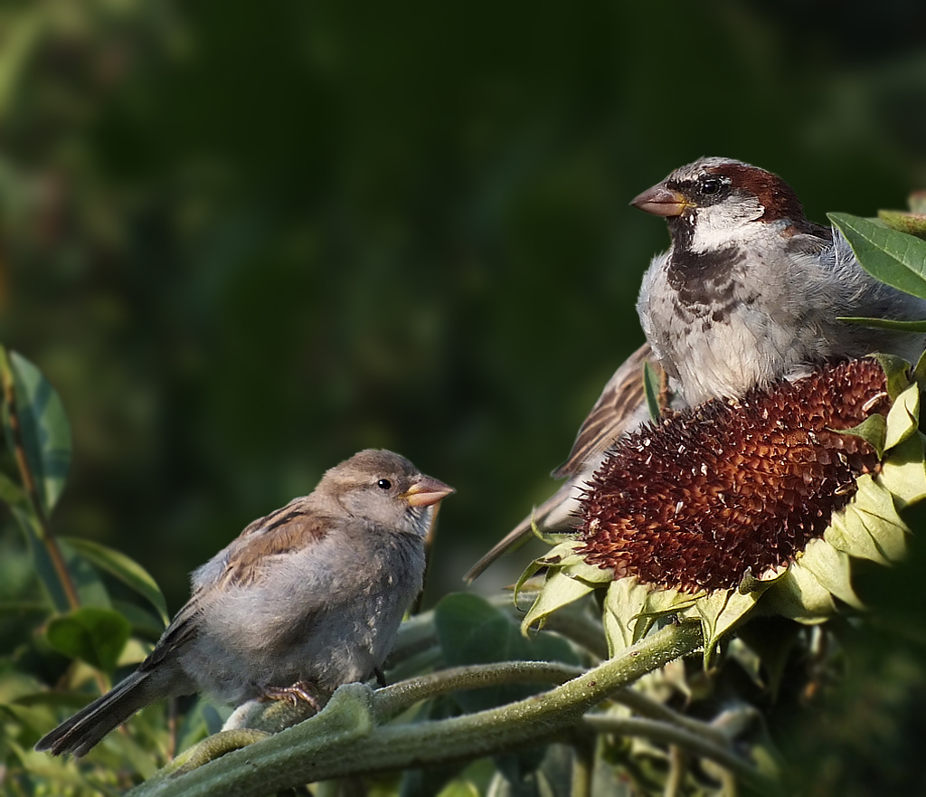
The green leaf at <490, 646> is at a depth of 0.50 meters.
The scene depth at the house sparrow at <287, 602> is 0.56 meters.
Point <841, 289> is at a depth of 0.49 meters.
